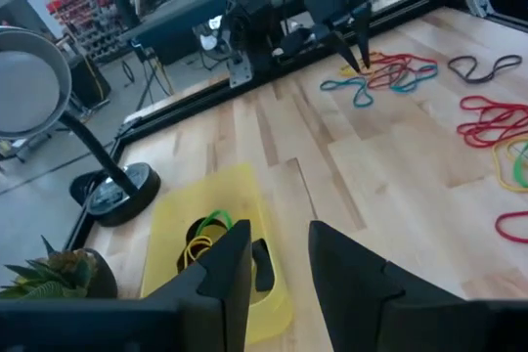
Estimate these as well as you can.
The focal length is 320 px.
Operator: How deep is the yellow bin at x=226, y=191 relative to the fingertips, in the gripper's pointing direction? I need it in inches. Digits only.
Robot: 10.6
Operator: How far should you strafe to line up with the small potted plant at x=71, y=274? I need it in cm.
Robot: left: 19.4
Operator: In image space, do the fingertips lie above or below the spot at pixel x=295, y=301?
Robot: above
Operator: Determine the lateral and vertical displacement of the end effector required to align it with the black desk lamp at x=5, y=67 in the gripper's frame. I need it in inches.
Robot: left: 10.8, up: 2.1
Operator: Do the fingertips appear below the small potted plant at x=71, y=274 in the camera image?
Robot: no
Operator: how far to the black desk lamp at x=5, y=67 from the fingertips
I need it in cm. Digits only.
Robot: 37.9
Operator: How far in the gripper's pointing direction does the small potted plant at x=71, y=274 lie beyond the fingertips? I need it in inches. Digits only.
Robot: 6.7
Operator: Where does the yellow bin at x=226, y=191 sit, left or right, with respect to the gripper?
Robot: left
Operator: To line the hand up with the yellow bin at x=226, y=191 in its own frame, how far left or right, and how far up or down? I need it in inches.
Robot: left: 1.7, down: 3.7
